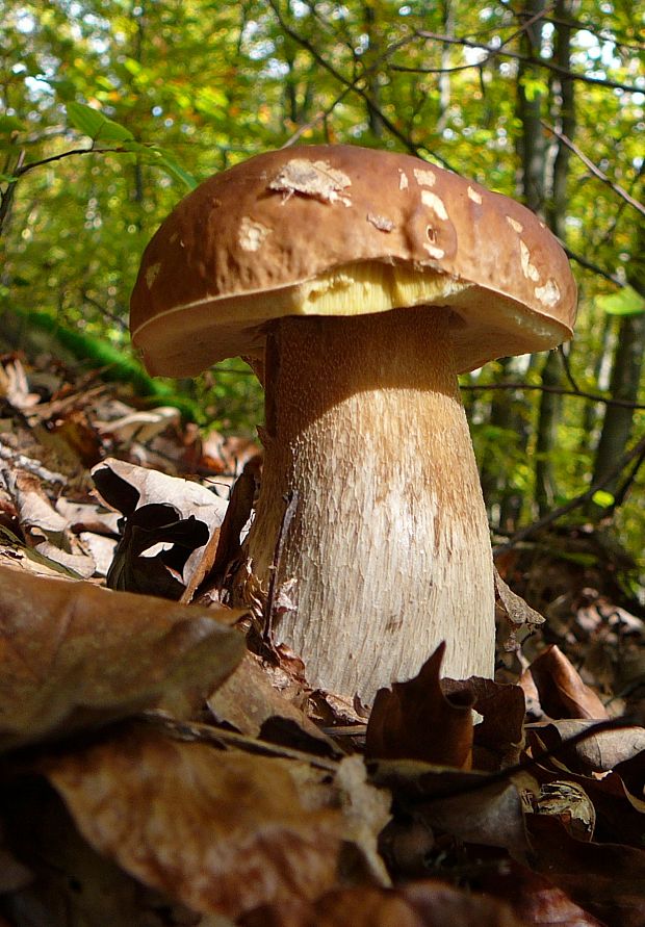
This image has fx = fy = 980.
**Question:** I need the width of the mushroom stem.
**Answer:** Something like 2.5 in.

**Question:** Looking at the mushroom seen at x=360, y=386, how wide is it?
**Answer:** Somewhere near 4.5 in.

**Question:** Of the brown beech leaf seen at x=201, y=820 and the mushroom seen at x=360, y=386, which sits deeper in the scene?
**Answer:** I think the mushroom.

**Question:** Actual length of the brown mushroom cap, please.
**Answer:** 4.2 in or so.

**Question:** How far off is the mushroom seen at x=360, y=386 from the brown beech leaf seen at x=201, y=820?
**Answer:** roughly 5.6 in

